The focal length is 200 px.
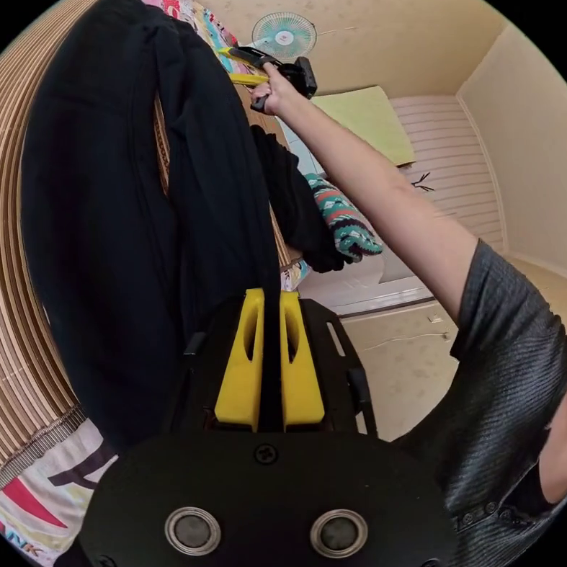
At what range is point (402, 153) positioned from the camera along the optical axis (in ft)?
5.335

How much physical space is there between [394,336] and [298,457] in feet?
5.064

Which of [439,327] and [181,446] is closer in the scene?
[181,446]

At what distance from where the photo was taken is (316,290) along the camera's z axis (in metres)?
2.583

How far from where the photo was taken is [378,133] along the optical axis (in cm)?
161.1

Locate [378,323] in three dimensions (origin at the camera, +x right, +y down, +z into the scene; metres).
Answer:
(0.788, 0.322, 1.556)

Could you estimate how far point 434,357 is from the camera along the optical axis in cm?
95.7

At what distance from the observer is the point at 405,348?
45.13 inches

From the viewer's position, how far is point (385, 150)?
165.4cm

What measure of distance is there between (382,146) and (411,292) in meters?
1.696

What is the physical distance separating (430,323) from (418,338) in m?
0.238

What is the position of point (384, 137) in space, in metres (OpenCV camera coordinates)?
(1.019, -1.479, 1.610)

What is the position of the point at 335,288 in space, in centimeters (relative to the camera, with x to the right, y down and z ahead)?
(65.2, 5.8, 250.9)

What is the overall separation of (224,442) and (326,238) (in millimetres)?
758

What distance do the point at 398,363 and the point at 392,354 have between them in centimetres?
9.6

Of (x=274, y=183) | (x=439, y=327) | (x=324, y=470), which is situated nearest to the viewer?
(x=324, y=470)

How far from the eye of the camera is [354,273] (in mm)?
2366

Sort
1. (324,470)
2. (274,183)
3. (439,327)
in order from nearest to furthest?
(324,470)
(274,183)
(439,327)

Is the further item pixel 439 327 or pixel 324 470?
pixel 439 327

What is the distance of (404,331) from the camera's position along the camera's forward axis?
4.343 ft

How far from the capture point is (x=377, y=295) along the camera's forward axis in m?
2.391

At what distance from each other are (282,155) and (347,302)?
2.178 m

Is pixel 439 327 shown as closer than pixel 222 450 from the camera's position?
No
